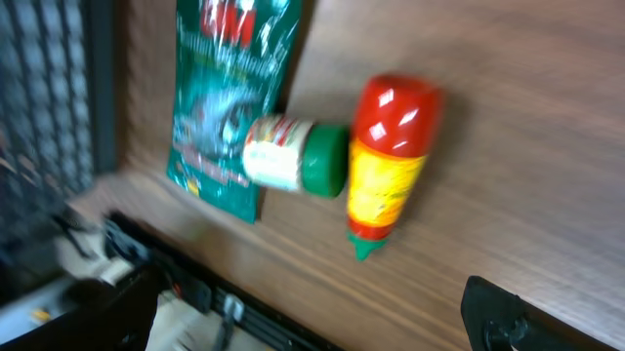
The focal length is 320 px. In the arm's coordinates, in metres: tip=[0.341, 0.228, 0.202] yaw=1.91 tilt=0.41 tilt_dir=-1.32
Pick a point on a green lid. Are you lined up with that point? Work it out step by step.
Green lid: at (326, 147)
Spot straight below the gripper: (396, 146)
Offset right in the image ~ -0.055 m
Offset up in the image ~ -0.008 m
Image right, in the arm's axes = (cos(yaw), sin(yaw)) = (cos(1.91), sin(1.91)) = (-0.333, 0.943)
Image up, in the arm's axes = (-sin(yaw), cos(yaw)) = (-0.943, -0.333)
Move = offset right * image right + offset up * image up = -0.055 * (-0.333, 0.943) + (-0.008) * (-0.943, -0.333) = (0.026, -0.049) m
Target = tip + move = (0.341, 0.228) + (0.026, -0.049) = (0.367, 0.179) m
Length of the move = sqrt(0.026**2 + (-0.049)**2) = 0.055 m
Lined up (within 0.02 m)? 0.055 >= 0.02, so no
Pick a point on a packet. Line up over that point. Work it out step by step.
Packet: at (235, 37)
Spot straight below the gripper: (396, 146)
Offset right in the image ~ -0.162 m
Offset up in the image ~ 0.074 m
Image right, in the arm's axes = (cos(yaw), sin(yaw)) = (cos(1.91), sin(1.91)) = (-0.333, 0.943)
Image up, in the arm's axes = (-sin(yaw), cos(yaw)) = (-0.943, -0.333)
Move = offset right * image right + offset up * image up = -0.162 * (-0.333, 0.943) + 0.074 * (-0.943, -0.333) = (-0.016, -0.177) m
Target = tip + move = (0.341, 0.228) + (-0.016, -0.177) = (0.325, 0.051) m
Length of the move = sqrt((-0.016)**2 + (-0.177)**2) = 0.178 m
Lined up to begin with (within 0.02 m)? 0.178 >= 0.02, so no
